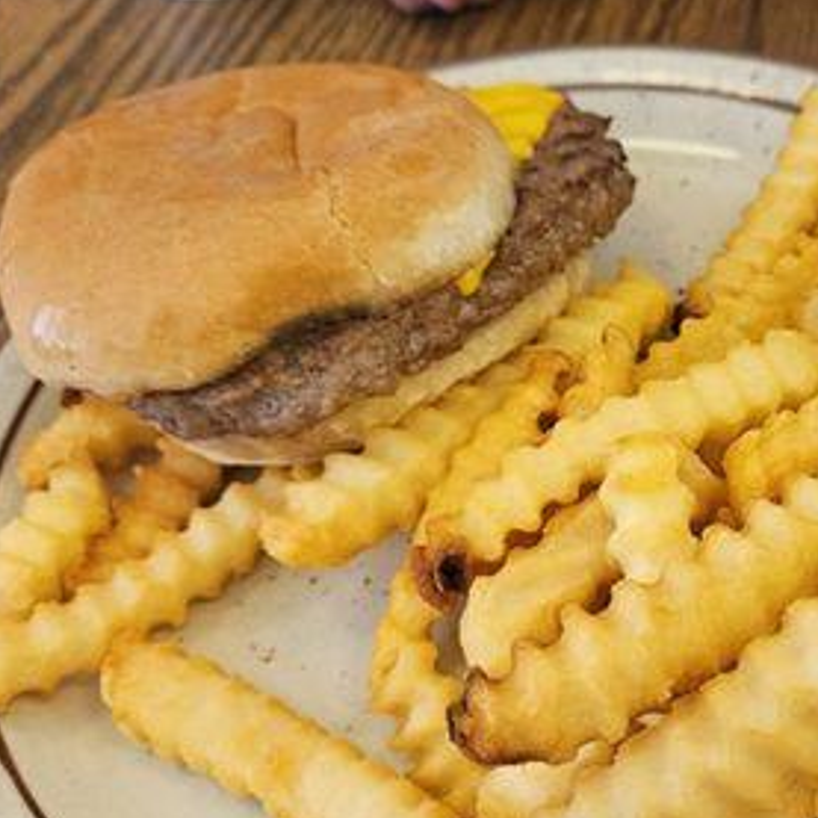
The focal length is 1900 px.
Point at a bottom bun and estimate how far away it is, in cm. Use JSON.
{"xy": [409, 385], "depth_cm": 34.1}
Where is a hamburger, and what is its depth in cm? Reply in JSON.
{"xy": [296, 249], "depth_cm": 32.4}
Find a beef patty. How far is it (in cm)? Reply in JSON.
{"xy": [420, 323], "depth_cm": 33.6}
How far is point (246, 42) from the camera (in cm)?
47.3
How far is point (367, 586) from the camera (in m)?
0.345
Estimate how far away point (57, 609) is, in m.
0.318
